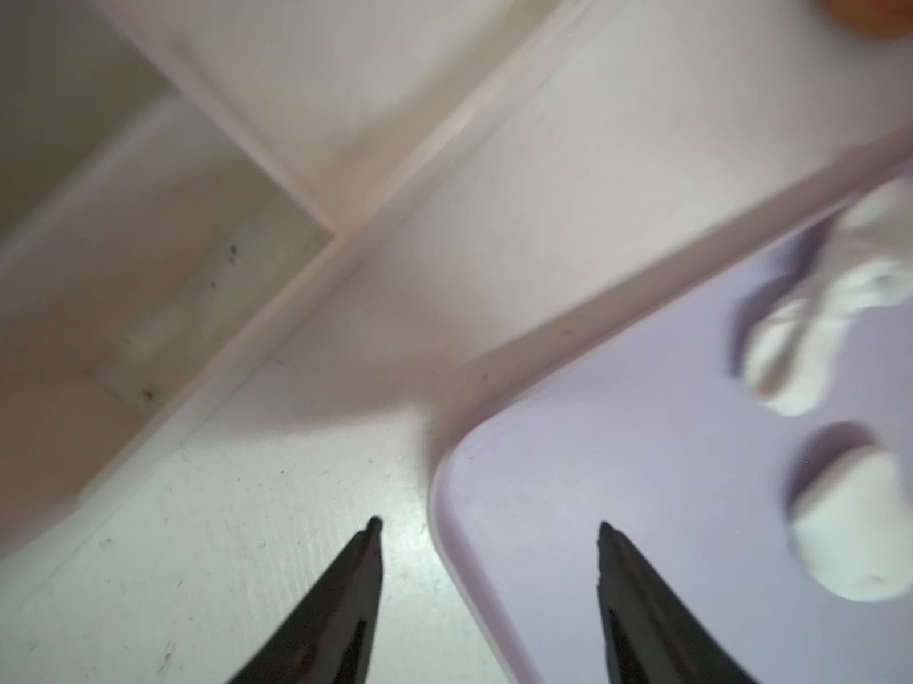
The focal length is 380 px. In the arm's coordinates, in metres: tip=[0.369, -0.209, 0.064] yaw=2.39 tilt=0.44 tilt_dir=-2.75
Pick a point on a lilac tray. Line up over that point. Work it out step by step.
Lilac tray: pixel (638, 440)
Where the gripper would land: (461, 471)
Offset right in the image ≈ 0.070 m
Offset up in the image ≈ 0.008 m
Image right, in the arm's axes = (cos(yaw), sin(yaw)) = (cos(2.39), sin(2.39)) = (-0.731, 0.683)
Image up, in the arm's axes = (-sin(yaw), cos(yaw)) = (-0.683, -0.731)
Move = offset right * image right + offset up * image up = 0.070 * (-0.731, 0.683) + 0.008 * (-0.683, -0.731) = (-0.057, 0.042) m
New position = tip + move = (0.369, -0.209) + (-0.057, 0.042) = (0.312, -0.167) m
Distance to move = sqrt((-0.057)^2 + 0.042^2) = 0.071 m
Lined up to begin with (within 0.02 m)? 0.071 >= 0.02, so no
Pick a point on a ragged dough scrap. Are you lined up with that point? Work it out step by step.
Ragged dough scrap: pixel (867, 549)
Where the gripper would land: (461, 471)
Offset right in the image ≈ 0.184 m
Offset up in the image ≈ -0.048 m
Image right, in the arm's axes = (cos(yaw), sin(yaw)) = (cos(2.39), sin(2.39)) = (-0.731, 0.683)
Image up, in the arm's axes = (-sin(yaw), cos(yaw)) = (-0.683, -0.731)
Move = offset right * image right + offset up * image up = 0.184 * (-0.731, 0.683) + (-0.048) * (-0.683, -0.731) = (-0.102, 0.161) m
New position = tip + move = (0.369, -0.209) + (-0.102, 0.161) = (0.267, -0.048) m
Distance to move = sqrt((-0.102)^2 + 0.161^2) = 0.191 m
Lined up (within 0.02 m)? 0.191 >= 0.02, so no
